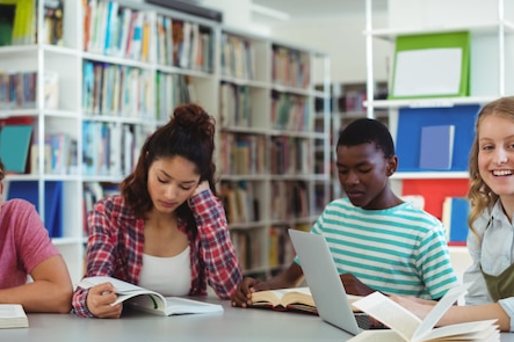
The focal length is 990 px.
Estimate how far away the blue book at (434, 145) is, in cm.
433.2
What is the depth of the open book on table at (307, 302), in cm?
246.7
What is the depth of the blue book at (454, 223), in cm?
432.4
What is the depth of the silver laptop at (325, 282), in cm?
210.4
